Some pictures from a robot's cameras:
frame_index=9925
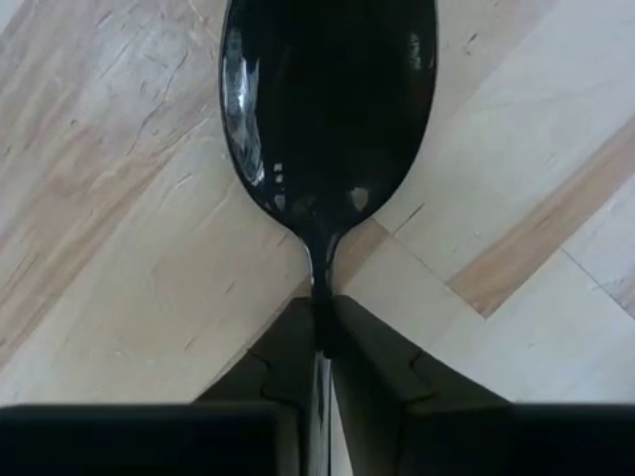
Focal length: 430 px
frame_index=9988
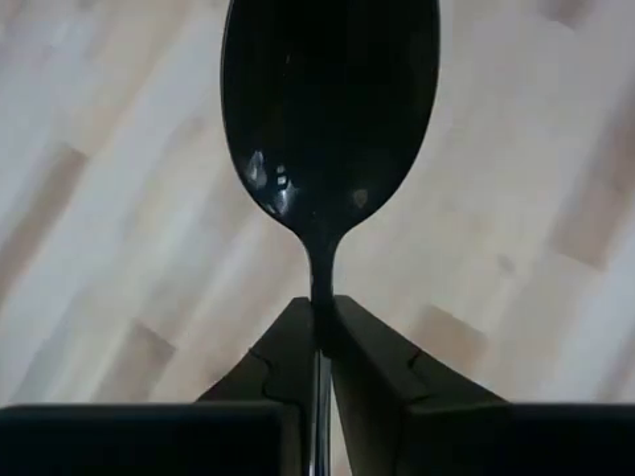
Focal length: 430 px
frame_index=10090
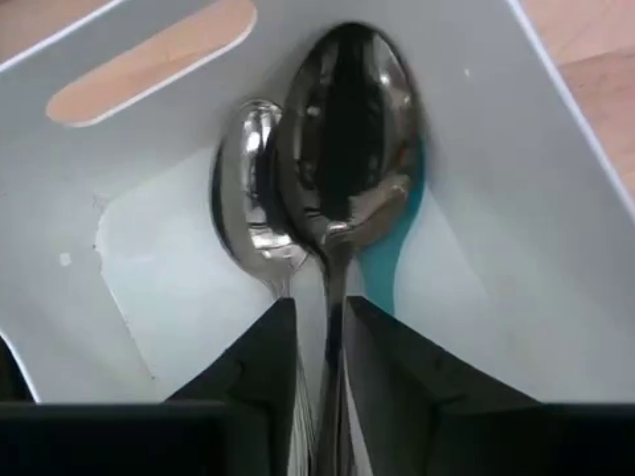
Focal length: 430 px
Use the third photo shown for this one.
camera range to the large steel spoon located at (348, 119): 12.8 centimeters
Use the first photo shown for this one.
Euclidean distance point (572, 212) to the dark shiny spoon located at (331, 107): 6.3 centimeters
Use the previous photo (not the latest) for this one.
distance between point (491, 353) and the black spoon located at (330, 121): 25.1 centimeters
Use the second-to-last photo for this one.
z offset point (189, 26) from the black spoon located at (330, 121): 23.7 centimeters
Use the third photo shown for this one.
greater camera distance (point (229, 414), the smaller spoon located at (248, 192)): the smaller spoon located at (248, 192)
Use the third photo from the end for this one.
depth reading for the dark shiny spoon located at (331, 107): 8.9 centimeters
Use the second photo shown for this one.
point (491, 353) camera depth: 29.2 centimeters
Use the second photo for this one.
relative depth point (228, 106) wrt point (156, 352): -20.3 centimeters
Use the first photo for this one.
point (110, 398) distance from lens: 10.6 centimeters
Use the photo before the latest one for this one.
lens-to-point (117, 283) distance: 30.1 centimeters
